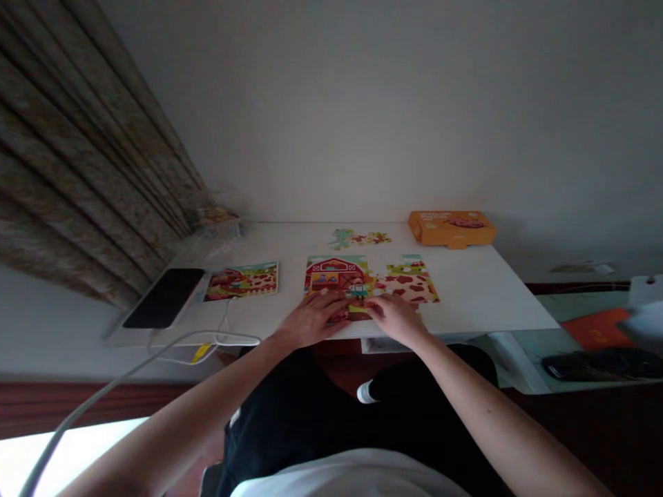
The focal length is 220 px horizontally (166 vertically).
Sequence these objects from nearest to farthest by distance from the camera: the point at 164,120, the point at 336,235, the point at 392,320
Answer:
1. the point at 392,320
2. the point at 164,120
3. the point at 336,235

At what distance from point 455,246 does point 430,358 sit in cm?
41.6

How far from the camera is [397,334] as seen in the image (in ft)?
1.195

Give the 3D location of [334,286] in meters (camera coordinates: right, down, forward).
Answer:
(0.010, 0.119, 0.515)

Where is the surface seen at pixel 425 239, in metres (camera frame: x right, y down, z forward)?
(0.271, -0.036, 0.591)

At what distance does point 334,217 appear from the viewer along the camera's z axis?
0.684 m

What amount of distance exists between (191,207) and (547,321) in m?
0.912

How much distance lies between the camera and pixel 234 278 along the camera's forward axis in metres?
0.548

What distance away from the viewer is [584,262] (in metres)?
0.953

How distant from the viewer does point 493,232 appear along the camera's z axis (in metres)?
0.604

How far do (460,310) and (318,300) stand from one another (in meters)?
0.315

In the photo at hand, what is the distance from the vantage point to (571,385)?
0.498 meters

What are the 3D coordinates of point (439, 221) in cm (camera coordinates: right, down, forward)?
(32.6, -10.7, 61.6)

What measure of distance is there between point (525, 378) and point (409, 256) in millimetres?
591

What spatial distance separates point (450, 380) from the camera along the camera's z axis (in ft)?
0.980

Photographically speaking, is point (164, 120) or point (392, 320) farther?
point (164, 120)

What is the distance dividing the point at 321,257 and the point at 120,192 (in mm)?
423

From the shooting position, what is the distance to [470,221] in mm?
616

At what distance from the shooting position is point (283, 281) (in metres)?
0.535

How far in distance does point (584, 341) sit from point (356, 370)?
0.846 metres

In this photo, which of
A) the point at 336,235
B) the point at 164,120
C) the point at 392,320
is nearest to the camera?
the point at 392,320
